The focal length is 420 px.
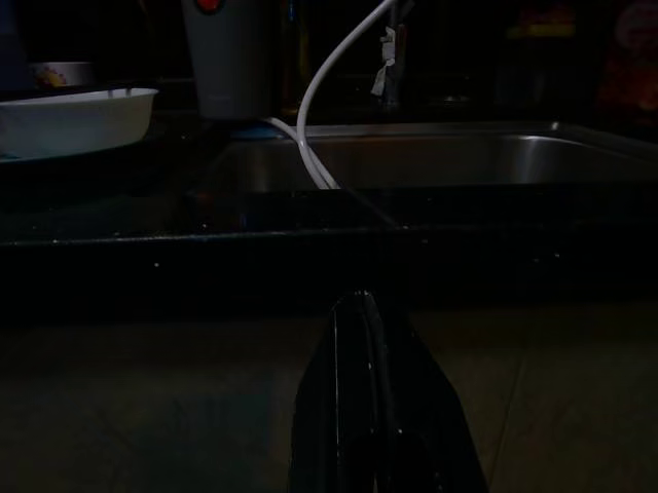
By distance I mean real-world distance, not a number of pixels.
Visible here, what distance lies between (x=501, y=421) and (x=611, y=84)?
0.599 meters

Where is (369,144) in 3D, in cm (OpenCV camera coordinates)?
(6.6, -14.0, 62.8)

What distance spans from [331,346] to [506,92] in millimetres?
716

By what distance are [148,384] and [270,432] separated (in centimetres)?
8.7

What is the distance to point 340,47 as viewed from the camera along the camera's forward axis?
522mm

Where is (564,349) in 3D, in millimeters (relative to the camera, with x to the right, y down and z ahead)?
(151, 72, 257)

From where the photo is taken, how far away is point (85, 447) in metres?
0.279

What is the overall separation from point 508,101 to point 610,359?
535 millimetres

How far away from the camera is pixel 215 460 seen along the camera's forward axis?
0.288 metres

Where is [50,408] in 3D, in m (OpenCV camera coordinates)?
(-0.177, 0.111, 0.264)

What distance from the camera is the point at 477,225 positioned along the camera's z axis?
19.9 centimetres

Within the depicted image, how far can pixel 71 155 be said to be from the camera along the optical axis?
30.0 centimetres

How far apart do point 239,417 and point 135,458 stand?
8.4 centimetres

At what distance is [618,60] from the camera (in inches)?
23.95

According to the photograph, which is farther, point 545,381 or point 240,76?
point 240,76

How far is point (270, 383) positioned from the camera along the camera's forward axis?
260 mm

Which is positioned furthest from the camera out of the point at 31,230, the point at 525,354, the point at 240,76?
the point at 240,76

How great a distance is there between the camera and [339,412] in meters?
0.069

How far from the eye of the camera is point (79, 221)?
0.722 ft

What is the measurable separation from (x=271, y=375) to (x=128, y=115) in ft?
0.768

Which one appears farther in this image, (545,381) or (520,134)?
(520,134)

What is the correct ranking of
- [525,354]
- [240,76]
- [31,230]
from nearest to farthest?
1. [31,230]
2. [525,354]
3. [240,76]
